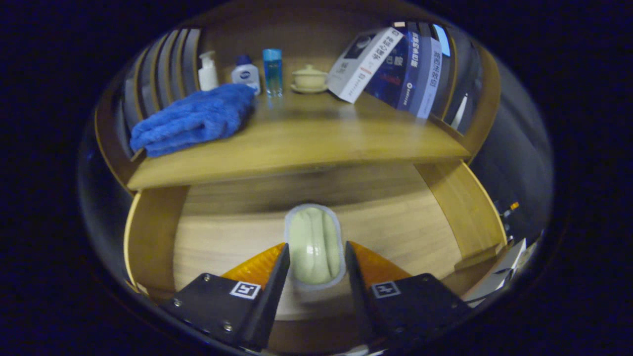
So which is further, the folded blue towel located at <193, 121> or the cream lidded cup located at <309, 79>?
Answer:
The cream lidded cup.
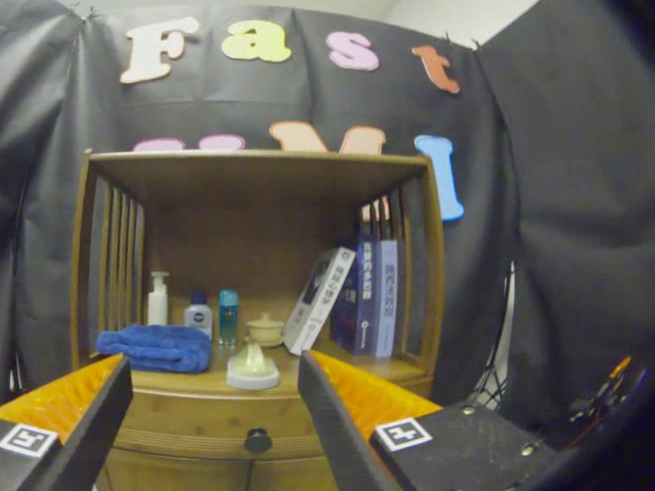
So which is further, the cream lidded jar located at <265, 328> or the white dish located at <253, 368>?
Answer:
The cream lidded jar.
